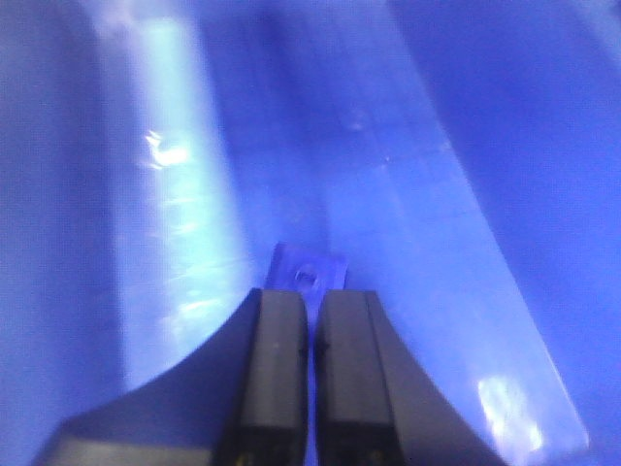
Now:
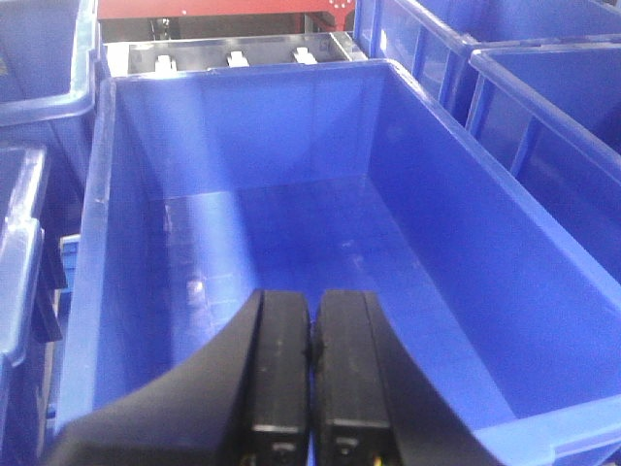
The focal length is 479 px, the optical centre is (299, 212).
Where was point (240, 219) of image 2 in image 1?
[206, 72]
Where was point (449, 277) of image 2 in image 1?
[493, 176]
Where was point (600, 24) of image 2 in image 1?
out of view
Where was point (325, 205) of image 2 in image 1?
[325, 50]
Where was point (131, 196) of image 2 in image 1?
[29, 49]
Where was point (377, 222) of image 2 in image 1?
[397, 80]
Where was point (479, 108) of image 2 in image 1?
out of view
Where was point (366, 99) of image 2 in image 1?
out of view
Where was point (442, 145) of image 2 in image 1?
out of view
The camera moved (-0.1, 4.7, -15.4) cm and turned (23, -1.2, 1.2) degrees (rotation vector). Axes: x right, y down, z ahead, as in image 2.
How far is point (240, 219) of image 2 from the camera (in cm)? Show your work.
Match in image 1: (206, 72)
Lens distortion: small
With the camera's turn undone = (206, 72) rotated by (-23, 1.2, -1.2) degrees = (219, 270)
Parallax in y = 270 - 219 = 51 px
Pixels from centre = 270 - 212 = 58 px
Depth = (focal length * move down - pixels from centre * move ahead) / parallax = (479 * 4.7 - 58 * (-15.4)) / 51 = (2251.3 - (-893.2)) / 51 = 3144.5 / 51 = 61.7 cm
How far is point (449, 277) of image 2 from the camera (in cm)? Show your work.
Match in image 1: (493, 176)
Lens distortion: small
With the camera's turn undone = (493, 176) rotated by (-23, 1.2, -1.2) degrees = (516, 370)
Parallax in y = 370 - 277 = 93 px
Pixels from centre = 370 - 212 = 158 px
Depth = (focal length * move down - pixels from centre * move ahead) / parallax = (479 * 4.7 - 158 * (-15.4)) / 93 = (2251.3 - (-2433.2)) / 93 = 4684.5 / 93 = 50.4 cm
